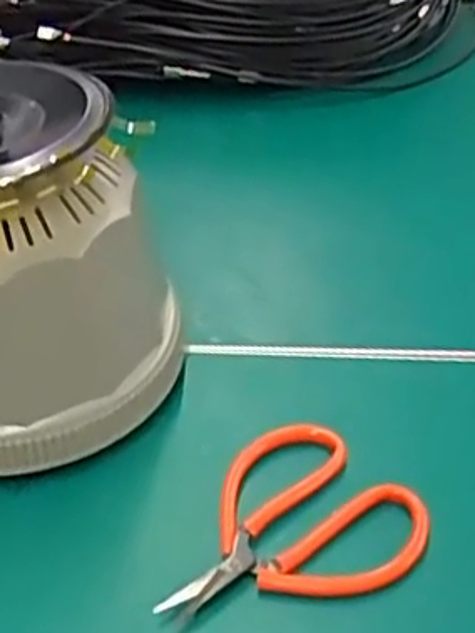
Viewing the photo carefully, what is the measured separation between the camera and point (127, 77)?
27.99 inches

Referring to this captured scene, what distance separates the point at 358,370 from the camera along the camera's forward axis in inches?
19.05

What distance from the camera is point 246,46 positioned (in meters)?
0.704

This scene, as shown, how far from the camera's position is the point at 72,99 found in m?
0.409

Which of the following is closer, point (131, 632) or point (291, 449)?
point (131, 632)

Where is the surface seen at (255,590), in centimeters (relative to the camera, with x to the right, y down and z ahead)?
(0.6, 10.7, 38.5)

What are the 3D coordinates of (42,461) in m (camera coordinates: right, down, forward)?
(-0.086, 0.064, 0.419)

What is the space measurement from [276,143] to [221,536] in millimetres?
388

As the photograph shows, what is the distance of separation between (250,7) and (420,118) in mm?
159

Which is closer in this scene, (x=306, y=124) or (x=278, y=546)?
(x=278, y=546)

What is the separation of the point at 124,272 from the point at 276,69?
33.8 cm

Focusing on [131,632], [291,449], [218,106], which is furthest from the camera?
[218,106]

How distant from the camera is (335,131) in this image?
2.380 ft

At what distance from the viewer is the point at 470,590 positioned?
1.284 ft

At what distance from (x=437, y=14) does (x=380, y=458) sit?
502mm

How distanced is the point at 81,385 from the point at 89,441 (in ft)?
0.098

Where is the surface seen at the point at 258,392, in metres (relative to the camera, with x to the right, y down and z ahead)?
(0.010, 0.036, 0.466)

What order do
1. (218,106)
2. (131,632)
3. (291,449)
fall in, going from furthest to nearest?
(218,106) > (291,449) > (131,632)

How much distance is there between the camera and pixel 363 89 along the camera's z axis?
726 millimetres

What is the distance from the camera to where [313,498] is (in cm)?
41.8

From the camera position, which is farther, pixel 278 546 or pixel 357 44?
pixel 357 44

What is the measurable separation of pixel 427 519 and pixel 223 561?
8.7cm

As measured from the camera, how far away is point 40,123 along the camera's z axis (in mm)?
400
